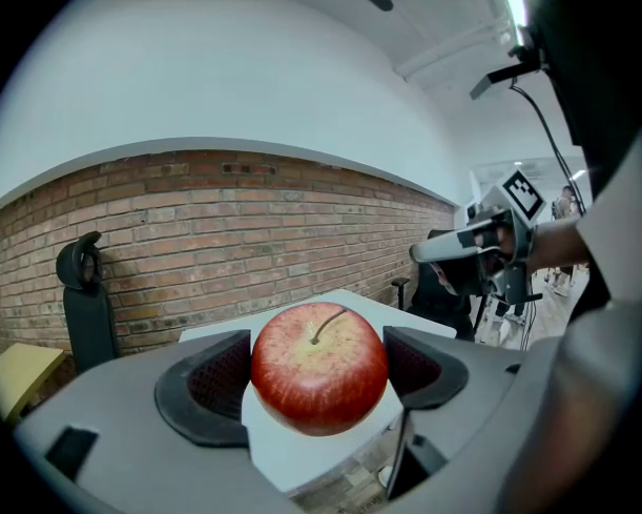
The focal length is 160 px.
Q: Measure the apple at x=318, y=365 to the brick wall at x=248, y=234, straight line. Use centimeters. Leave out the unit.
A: 62.3
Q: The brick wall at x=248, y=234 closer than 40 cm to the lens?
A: no
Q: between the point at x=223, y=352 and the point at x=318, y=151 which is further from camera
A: point at x=318, y=151
